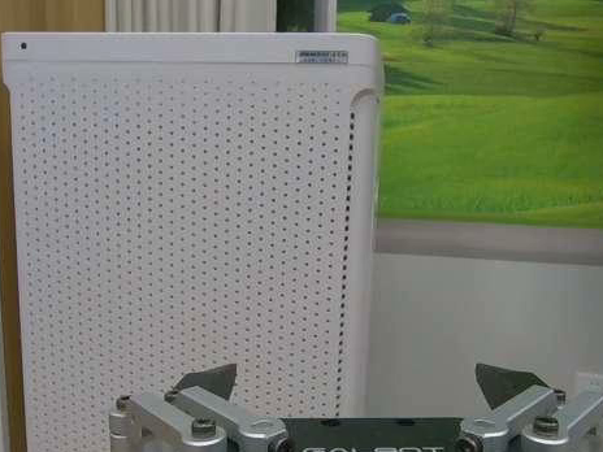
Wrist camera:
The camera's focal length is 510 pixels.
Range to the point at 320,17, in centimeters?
121.4 cm

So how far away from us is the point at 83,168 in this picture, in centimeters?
79.2 cm

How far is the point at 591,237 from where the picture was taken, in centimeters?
112.5 cm

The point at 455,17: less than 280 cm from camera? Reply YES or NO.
YES

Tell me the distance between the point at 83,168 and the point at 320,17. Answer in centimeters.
68.8 cm

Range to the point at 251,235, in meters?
0.746 m

